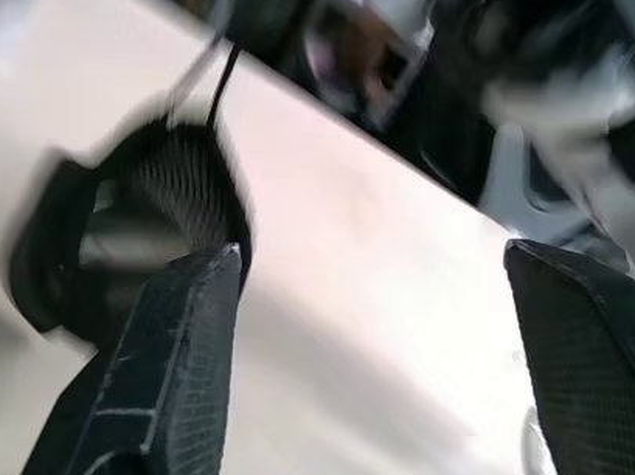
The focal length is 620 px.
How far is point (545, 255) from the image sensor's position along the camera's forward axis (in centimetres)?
9.2

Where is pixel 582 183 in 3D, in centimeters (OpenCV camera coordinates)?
(8.9, -1.8, 20.4)

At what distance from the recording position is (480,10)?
0.16m

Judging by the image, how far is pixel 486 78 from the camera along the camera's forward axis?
175 millimetres

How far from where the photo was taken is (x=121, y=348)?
6.8 centimetres

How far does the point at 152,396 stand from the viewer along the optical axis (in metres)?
0.06

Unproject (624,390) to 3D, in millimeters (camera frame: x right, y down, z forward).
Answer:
(33, 16, 66)

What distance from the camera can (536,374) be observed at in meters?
0.09

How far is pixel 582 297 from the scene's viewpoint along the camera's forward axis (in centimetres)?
7.7

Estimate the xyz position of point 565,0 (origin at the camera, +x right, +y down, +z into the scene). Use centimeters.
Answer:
(6.0, -5.7, 14.6)

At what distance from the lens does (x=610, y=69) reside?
0.15 meters

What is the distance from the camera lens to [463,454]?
1.279 feet
